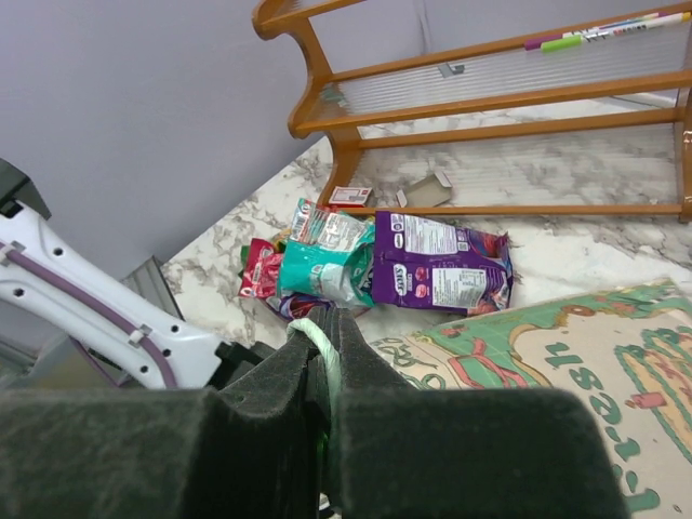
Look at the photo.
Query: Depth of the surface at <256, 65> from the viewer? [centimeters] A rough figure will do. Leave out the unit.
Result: 78
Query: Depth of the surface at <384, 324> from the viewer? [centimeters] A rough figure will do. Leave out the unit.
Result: 54
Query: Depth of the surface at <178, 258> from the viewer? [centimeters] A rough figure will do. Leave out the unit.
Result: 83
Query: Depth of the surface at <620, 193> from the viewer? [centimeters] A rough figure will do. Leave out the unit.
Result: 53
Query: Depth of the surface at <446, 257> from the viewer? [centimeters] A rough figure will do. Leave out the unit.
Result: 50
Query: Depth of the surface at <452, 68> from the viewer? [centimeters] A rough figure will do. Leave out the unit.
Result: 56
